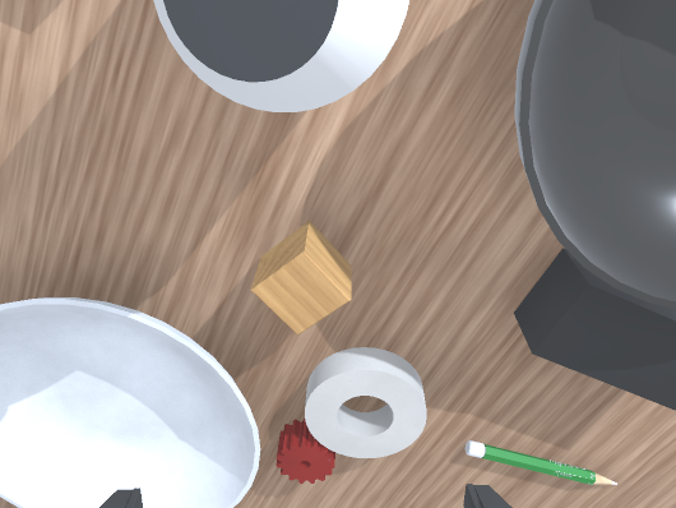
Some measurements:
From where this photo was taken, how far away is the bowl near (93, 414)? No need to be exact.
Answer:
33 cm
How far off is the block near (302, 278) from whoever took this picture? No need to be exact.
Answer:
24 cm
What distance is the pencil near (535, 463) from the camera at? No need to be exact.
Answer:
34 cm
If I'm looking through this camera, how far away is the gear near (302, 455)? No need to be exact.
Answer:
32 cm
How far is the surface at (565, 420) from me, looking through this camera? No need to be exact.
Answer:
33 cm
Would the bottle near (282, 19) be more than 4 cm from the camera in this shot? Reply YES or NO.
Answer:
YES
